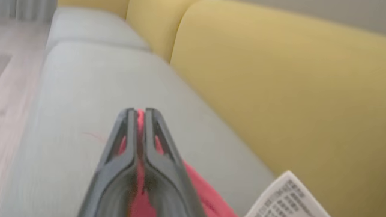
Query: Judging by depth only, is the grey seat cushion seen at (89,104) nearer to the viewer than the spot at (52,207)?
Result: No.
Query: What's the camera depth reading for the spot at (181,200)? Use mm. Number only.
Result: 71
Query: Is the spot at (242,168) less than 300 millimetres out from the lens?
Result: No.
